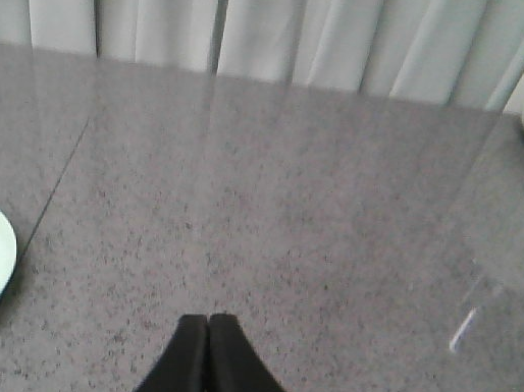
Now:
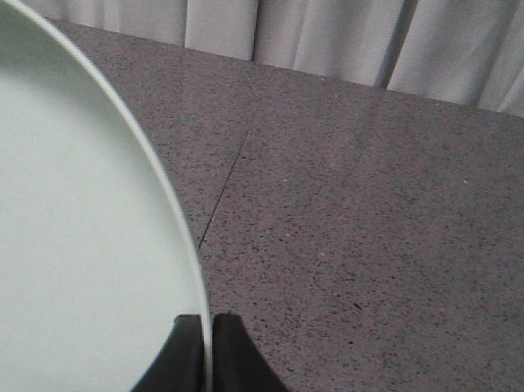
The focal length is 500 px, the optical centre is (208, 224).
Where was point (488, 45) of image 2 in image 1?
[289, 32]
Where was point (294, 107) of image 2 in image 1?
[136, 91]
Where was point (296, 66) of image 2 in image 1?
[137, 59]
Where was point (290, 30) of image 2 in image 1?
[126, 26]
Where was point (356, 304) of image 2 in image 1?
[188, 230]
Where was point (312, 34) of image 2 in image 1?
[146, 29]
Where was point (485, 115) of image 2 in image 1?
[295, 88]
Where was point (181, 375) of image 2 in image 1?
on the gripper
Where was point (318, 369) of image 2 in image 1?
[156, 276]
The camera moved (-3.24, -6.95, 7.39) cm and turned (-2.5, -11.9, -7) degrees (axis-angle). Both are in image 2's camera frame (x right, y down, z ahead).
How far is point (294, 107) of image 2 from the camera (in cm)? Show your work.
Same point in image 1: (136, 91)
Lens distortion: small
Corrected for the turn = (136, 91) rotated by (2.5, 11.9, 7) degrees = (258, 67)
Parallax in y = 67 - 107 = -40 px
Pixels from centre = 67 - 224 = -157 px
Depth = (focal length · move down - pixels from centre · move ahead) / parallax = (500 · (-6.95) - (-157) · 7.39) / (-40) = (-3475 - (-1160.23)) / (-40) = -2314.77 / (-40) = 57.9 cm
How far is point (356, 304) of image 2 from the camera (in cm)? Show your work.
Same point in image 1: (188, 230)
Lens distortion: small
Corrected for the turn = (188, 230) rotated by (2.5, 11.9, 7) degrees = (293, 212)
Parallax in y = 212 - 304 = -92 px
Pixels from centre = 212 - 224 = -12 px
Depth = (focal length · move down - pixels from centre · move ahead) / parallax = (500 · (-6.95) - (-12) · 7.39) / (-92) = (-3475 - (-88.68)) / (-92) = -3386.32 / (-92) = 36.8 cm
